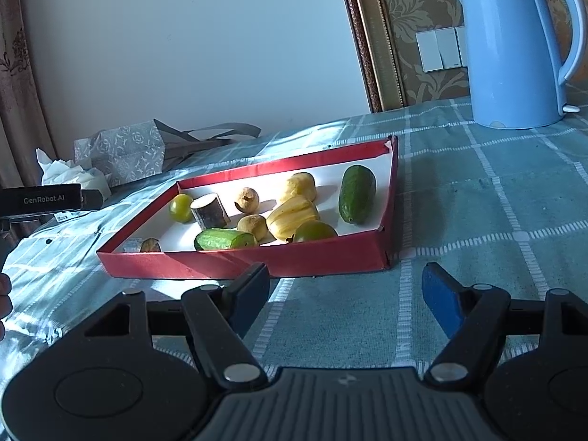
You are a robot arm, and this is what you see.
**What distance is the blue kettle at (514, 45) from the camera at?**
Close to 16.1 inches.

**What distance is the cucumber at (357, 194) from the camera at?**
Close to 12.0 inches.

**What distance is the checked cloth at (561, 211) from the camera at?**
Close to 9.8 inches.

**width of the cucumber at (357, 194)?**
Maybe 1.2 inches.

